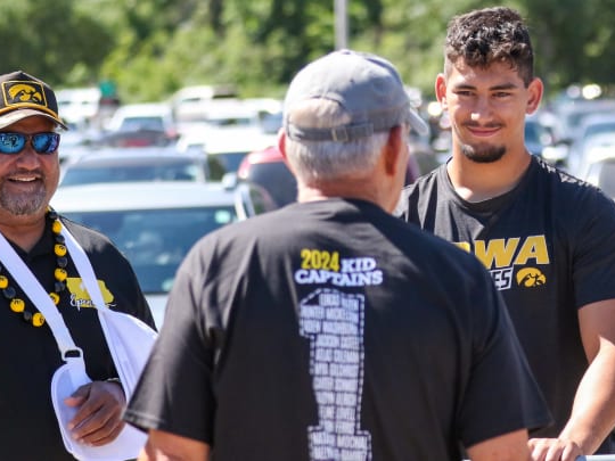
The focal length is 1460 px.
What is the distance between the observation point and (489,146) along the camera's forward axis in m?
4.12

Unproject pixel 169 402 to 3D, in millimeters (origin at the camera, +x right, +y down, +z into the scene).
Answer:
(-263, 327, 2776)

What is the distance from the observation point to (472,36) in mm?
4101

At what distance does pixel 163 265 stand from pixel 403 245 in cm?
581

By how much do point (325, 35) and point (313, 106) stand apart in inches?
2065

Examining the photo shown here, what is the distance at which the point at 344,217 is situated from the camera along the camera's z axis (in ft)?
9.11

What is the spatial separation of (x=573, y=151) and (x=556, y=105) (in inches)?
1116

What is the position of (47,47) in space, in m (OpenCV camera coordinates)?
(-9.85, -6.94, 55.20)

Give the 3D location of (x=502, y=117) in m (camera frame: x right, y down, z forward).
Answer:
(0.55, -0.32, 4.10)

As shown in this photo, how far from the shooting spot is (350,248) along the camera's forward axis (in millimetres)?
2750

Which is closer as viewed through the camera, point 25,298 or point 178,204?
point 25,298

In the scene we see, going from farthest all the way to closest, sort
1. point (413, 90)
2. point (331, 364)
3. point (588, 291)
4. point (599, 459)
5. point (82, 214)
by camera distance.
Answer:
point (413, 90) → point (82, 214) → point (588, 291) → point (599, 459) → point (331, 364)

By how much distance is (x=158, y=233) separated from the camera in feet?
28.5

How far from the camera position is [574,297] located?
3962 mm

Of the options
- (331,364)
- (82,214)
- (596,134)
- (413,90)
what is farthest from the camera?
(413,90)

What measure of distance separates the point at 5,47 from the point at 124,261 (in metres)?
52.2

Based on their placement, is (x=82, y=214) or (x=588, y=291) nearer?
(x=588, y=291)

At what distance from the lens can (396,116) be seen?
112 inches

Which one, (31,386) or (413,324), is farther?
(31,386)

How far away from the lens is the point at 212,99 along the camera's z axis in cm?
5332

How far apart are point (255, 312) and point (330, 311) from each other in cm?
14

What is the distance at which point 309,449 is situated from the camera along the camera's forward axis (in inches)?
108

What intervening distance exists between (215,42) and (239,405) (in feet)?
207
